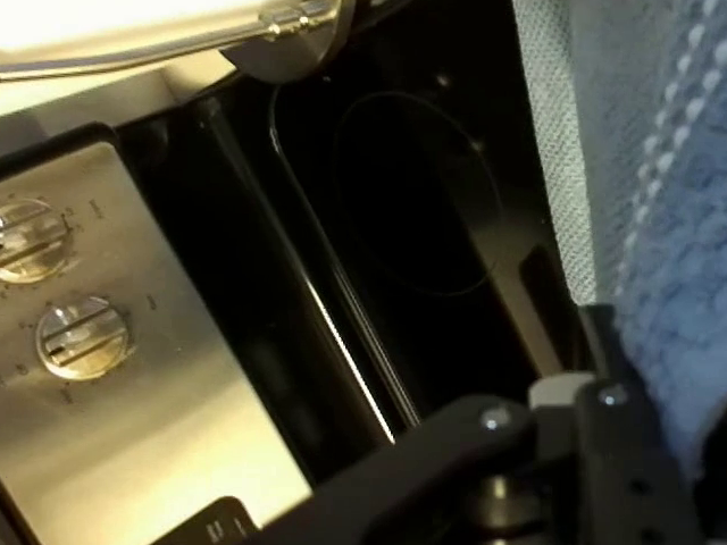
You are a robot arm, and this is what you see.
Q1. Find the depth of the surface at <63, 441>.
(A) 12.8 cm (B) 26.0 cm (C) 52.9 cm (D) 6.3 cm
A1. C

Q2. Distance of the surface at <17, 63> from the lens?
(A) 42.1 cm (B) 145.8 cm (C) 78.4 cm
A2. A

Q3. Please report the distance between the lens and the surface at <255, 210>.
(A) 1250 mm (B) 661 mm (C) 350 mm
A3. B

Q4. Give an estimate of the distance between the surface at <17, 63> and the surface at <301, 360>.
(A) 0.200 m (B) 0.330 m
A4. B

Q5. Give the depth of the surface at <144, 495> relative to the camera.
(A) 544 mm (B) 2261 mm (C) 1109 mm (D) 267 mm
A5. A

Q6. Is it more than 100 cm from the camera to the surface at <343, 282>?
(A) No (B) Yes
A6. A

